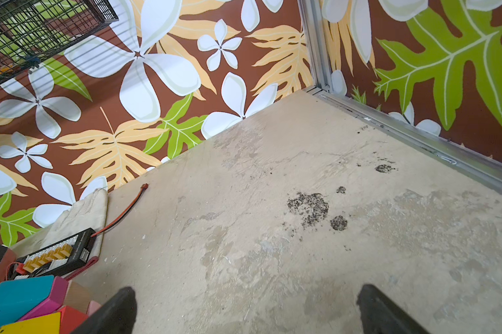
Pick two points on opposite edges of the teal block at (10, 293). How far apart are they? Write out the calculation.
Actual span ≈ 3.9 cm
Opposite edges: (1, 282), (26, 313)
Apparent span = √((26 - 1)² + (313 - 282)²) = 40 px
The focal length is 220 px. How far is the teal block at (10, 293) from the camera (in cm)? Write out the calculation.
Distance from the camera = focal length × actual span / apparent span = 220 × 3.9 / 40 = 21.4 cm
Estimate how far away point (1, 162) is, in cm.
51.0
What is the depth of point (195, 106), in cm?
55.4
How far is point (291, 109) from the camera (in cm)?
49.8
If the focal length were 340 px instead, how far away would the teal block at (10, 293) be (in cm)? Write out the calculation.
Distance from the camera = focal length × actual span / apparent span = 340 × 3.9 / 40 = 33.1 cm
